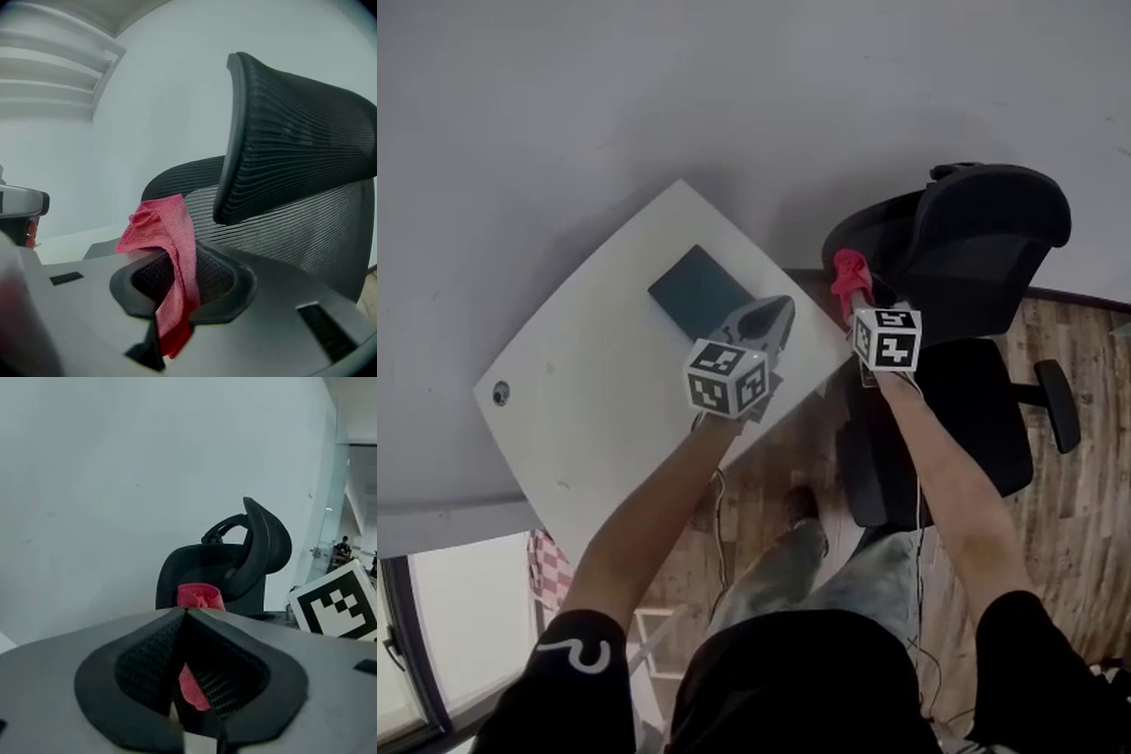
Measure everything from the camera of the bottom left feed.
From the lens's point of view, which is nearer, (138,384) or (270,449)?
(138,384)

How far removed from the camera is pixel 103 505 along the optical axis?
463 millimetres

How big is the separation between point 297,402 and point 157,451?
3.620ft

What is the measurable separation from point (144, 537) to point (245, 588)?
1.276ft

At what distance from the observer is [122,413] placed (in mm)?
387

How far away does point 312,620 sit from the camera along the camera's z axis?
0.144m

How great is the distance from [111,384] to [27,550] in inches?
19.04

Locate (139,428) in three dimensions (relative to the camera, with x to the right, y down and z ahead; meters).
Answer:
(-0.139, -0.373, 0.431)

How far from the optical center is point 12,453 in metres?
0.284

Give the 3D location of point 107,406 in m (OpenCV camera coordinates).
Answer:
(-0.213, -0.395, 0.358)

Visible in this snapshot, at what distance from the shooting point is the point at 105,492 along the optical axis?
452 millimetres

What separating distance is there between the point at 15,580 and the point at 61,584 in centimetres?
11.9

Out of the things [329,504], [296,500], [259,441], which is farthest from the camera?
[329,504]

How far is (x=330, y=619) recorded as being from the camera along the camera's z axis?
0.450ft

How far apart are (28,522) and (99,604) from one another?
302mm

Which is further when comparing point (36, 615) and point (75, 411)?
point (36, 615)

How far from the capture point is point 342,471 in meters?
1.597

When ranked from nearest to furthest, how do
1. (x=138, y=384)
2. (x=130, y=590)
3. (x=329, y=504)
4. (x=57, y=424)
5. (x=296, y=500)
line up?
(x=57, y=424)
(x=138, y=384)
(x=130, y=590)
(x=296, y=500)
(x=329, y=504)

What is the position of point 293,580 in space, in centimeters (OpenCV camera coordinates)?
(84.7, 14.8, 149.1)

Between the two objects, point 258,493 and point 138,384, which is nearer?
point 138,384

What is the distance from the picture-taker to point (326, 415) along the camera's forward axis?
1.164 metres

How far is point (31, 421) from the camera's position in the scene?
0.275 meters

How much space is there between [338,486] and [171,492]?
200.2 cm
